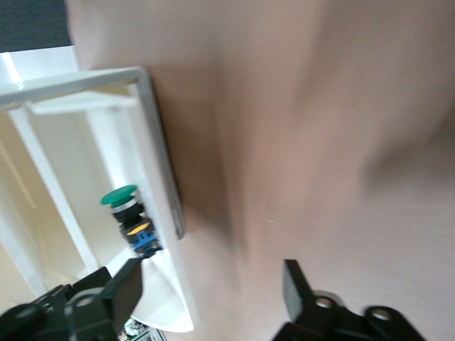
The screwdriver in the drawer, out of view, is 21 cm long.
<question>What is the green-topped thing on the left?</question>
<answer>It looks like a push button with a black and blue body.</answer>
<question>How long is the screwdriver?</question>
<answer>21 cm</answer>
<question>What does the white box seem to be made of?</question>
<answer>It seems to be made of plastic.</answer>
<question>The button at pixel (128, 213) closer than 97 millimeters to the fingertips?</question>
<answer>No.</answer>
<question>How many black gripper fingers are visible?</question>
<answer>Two</answer>
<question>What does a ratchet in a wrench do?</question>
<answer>It lets the handle swing back without turning the fastener the other way.</answer>
